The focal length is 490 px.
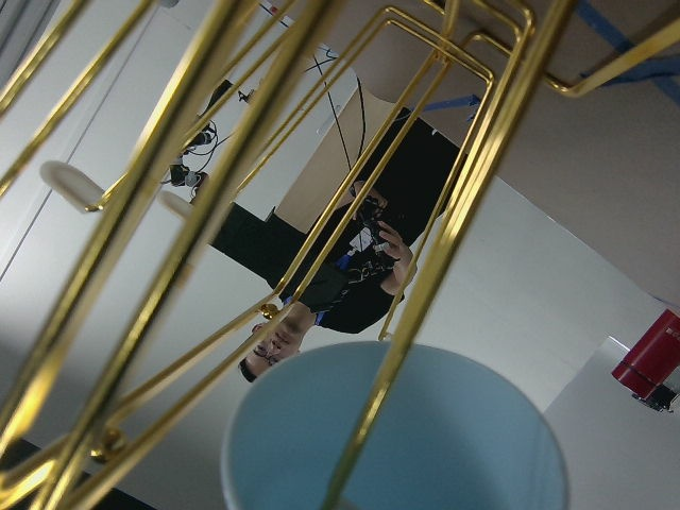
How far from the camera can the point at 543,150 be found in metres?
0.369

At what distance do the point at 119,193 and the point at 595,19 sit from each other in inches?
6.84

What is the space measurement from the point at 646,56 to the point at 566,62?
51 mm

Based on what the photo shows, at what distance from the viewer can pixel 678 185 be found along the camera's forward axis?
0.866ft

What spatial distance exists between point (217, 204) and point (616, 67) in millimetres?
171

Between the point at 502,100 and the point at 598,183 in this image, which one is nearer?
the point at 502,100

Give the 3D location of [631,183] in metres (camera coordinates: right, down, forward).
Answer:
(0.184, -0.046, 0.310)

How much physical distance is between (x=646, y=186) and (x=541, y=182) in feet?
0.561

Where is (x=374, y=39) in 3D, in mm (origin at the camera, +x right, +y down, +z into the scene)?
(27, -170, 386)

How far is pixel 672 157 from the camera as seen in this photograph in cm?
24.0

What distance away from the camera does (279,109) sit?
103 mm

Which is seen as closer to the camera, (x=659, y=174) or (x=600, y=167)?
(x=659, y=174)

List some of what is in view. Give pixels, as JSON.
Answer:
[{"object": "cup", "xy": [425, 447]}]

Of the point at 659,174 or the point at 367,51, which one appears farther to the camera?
the point at 367,51

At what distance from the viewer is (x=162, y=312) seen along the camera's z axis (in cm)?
10.5

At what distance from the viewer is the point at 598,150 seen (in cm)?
29.5

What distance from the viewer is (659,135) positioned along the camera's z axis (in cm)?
22.6

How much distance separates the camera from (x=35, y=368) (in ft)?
0.316
